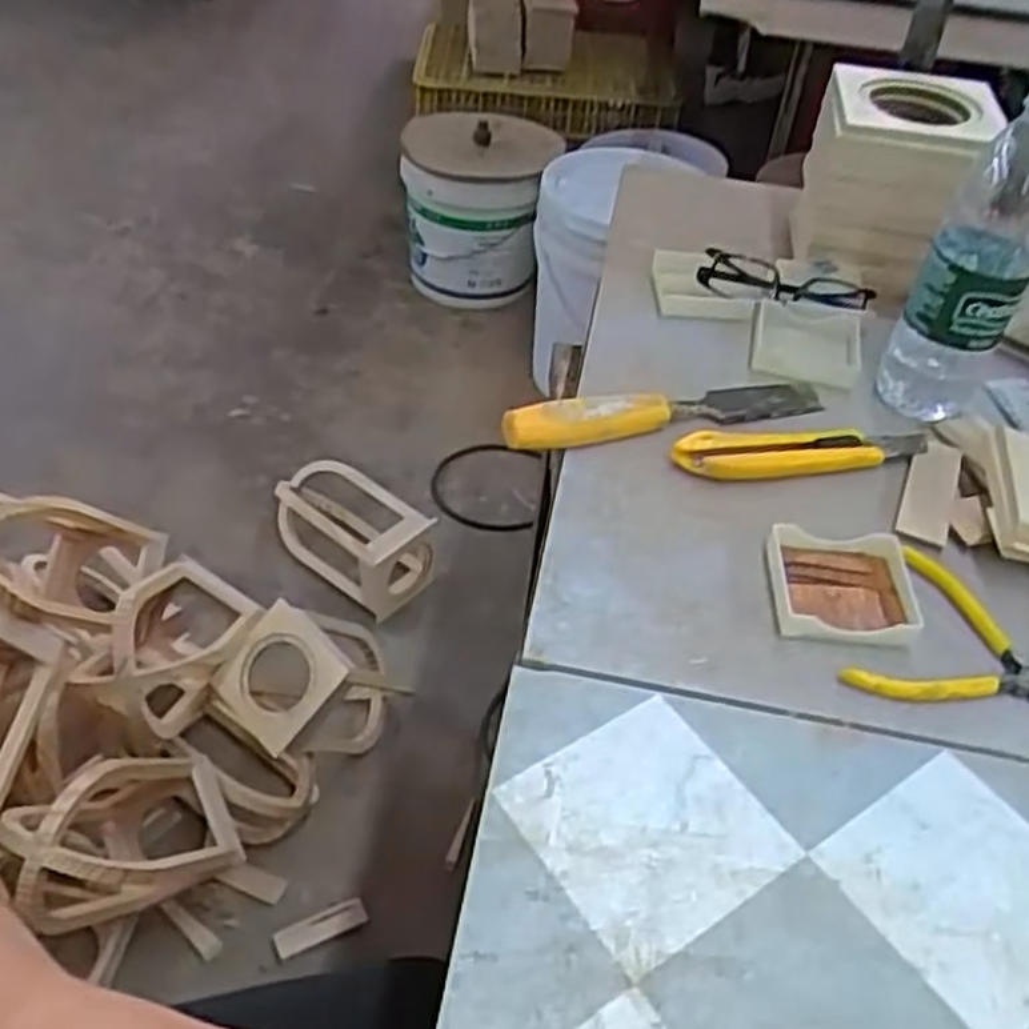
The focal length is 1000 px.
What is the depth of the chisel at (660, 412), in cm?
66.5
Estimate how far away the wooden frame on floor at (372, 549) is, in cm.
151.0
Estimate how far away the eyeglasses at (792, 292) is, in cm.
78.2
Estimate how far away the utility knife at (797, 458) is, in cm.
65.0
